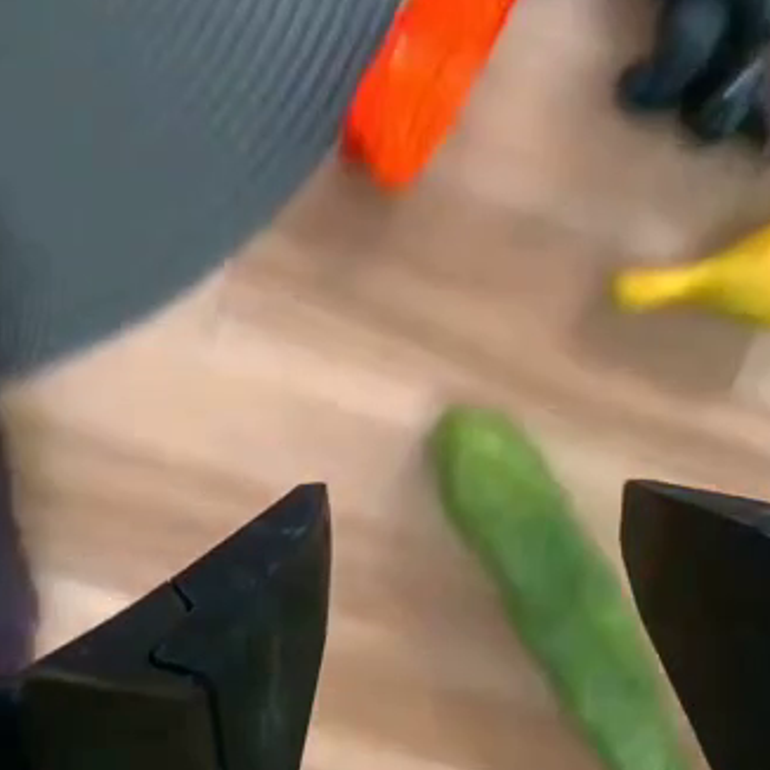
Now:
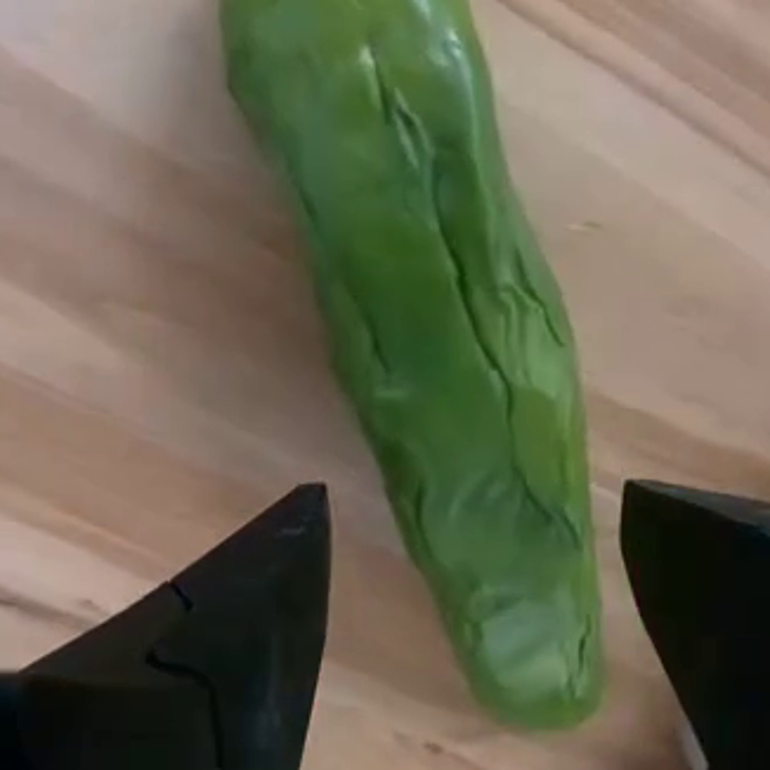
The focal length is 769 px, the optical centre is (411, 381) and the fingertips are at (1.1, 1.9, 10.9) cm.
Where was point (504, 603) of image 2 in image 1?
[629, 735]
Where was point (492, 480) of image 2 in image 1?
[603, 668]
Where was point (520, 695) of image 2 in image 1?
out of view
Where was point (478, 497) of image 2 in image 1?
[597, 677]
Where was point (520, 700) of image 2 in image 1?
out of view
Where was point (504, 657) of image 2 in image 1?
[629, 763]
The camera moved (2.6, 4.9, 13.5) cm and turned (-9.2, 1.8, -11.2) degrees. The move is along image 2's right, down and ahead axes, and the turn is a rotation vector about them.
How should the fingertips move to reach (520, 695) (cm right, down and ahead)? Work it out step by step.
In image 1: out of view, so can't triangulate
Depth by eye ≈ 13.9 cm
Right of the camera = (x - centre x) × depth / focal length = (520 - 411) × 13.9 / 769 = 2.0 cm
Down from the camera = (y - centre y) × depth / focal length = (695 - 381) × 13.9 / 769 = 5.7 cm
Offset = (right, down, depth) - fingertips = (2.0, 5.7, 13.9) - (1.1, 1.9, 10.9) = (0.9, 3.8, 3.0) cm
Would the fingertips close on that exact spot? no
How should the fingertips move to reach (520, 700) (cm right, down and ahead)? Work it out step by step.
In image 1: out of view, so can't triangulate
Depth by eye ≈ 14.0 cm
Right of the camera = (x - centre x) × depth / focal length = (520 - 411) × 14.0 / 769 = 2.0 cm
Down from the camera = (y - centre y) × depth / focal length = (700 - 381) × 14.0 / 769 = 5.8 cm
Offset = (right, down, depth) - fingertips = (2.0, 5.8, 14.0) - (1.1, 1.9, 10.9) = (0.9, 3.9, 3.1) cm
Would the fingertips close on that exact spot? no
